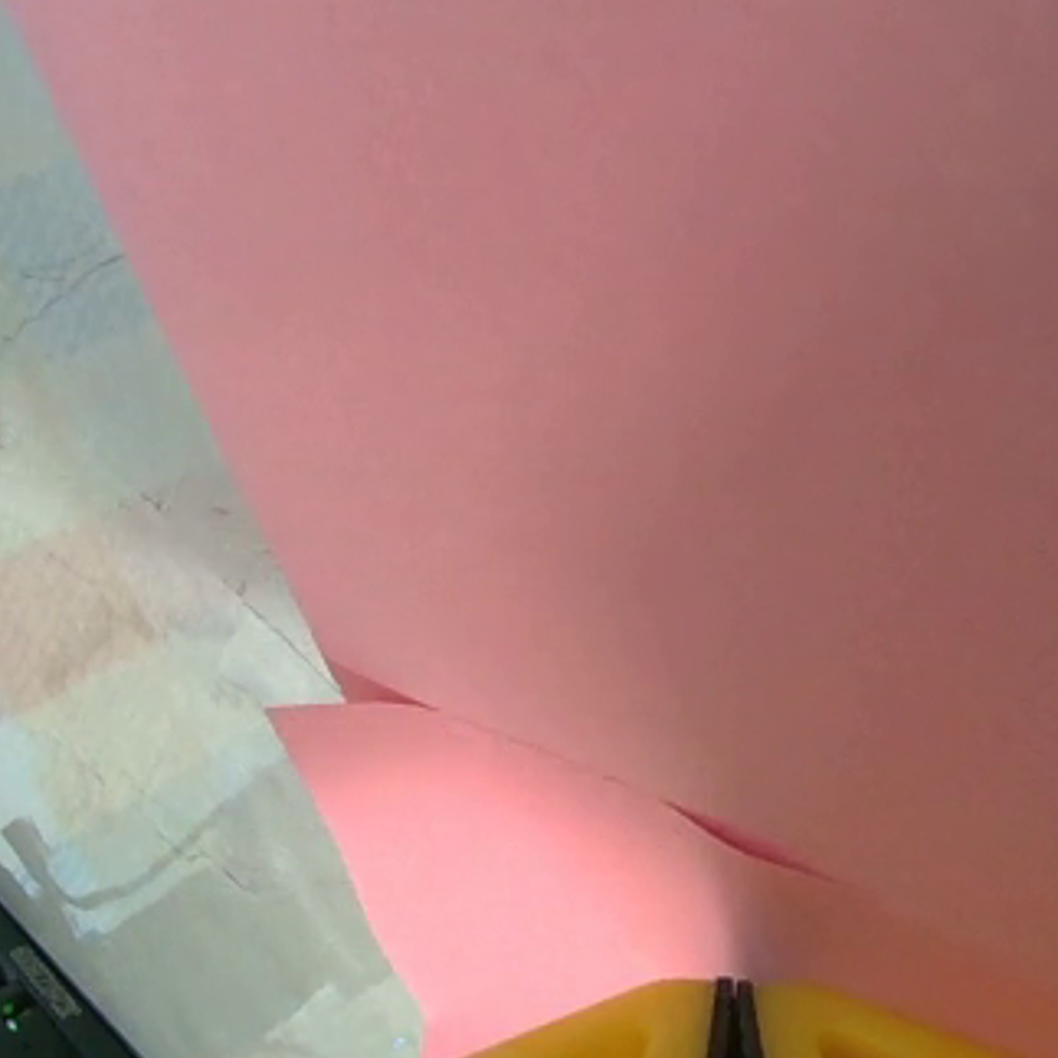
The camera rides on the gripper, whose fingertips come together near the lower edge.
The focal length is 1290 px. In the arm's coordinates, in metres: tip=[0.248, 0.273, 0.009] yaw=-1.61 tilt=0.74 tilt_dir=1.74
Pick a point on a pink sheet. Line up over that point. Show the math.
Pink sheet: pixel (1020, 339)
Spot straight below the gripper: (764, 1018)
Offset right in the image: about 0.015 m
Offset up in the image: about 0.060 m
Image right, in the arm's axes = (cos(yaw), sin(yaw)) = (cos(-1.61), sin(-1.61)) = (-0.039, -0.999)
Image up, in the arm's axes = (-sin(yaw), cos(yaw)) = (0.999, -0.039)
Move = offset right * image right + offset up * image up = 0.015 * (-0.039, -0.999) + 0.060 * (0.999, -0.039) = (0.059, -0.017) m
Goal = tip + move = (0.248, 0.273) + (0.059, -0.017) = (0.307, 0.256) m
Length of the move = sqrt(0.059^2 + (-0.017)^2) = 0.061 m
Lined up already (within 0.02 m)? 0.061 >= 0.02, so no
